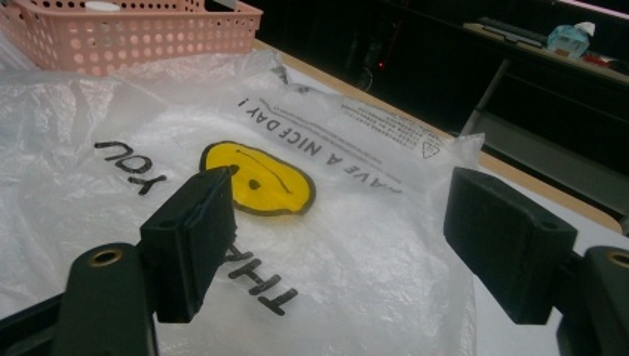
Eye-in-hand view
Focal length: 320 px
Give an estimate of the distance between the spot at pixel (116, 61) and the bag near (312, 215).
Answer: From the spot at pixel (116, 61) to the bag near (312, 215) it is 0.293 m.
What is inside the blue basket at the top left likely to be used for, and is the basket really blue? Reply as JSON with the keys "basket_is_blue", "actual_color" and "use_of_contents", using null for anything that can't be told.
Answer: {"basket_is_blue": false, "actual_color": "pink", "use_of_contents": null}
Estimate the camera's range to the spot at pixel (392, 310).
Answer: The z-distance from the camera to the spot at pixel (392, 310) is 0.218 m.
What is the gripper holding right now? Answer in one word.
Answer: Nothing
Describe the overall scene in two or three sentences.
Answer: A thin, translucent plastic bag with printed words and a yellow smiley face is spread over a light tabletop, between two dark gripper fingers. A plastic basket with holes in its sides sits at the top left. The background is dark, with another surface at the top right that has a few items on it.
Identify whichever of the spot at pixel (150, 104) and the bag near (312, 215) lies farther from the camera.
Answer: Of the spot at pixel (150, 104) and the bag near (312, 215), the one with the larger depth is the spot at pixel (150, 104).
